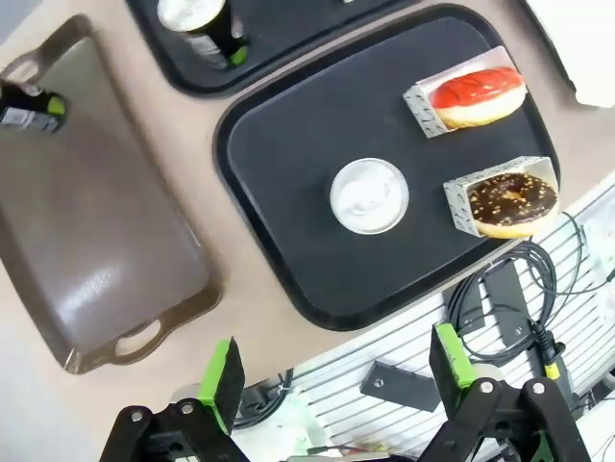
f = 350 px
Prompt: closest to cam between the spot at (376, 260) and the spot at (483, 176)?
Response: the spot at (483, 176)

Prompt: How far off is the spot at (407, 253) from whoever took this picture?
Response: 36 centimeters

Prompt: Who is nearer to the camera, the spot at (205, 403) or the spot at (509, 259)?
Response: the spot at (205, 403)

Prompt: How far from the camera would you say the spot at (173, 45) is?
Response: 32 centimeters

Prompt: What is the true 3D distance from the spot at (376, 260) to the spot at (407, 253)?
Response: 3 centimeters

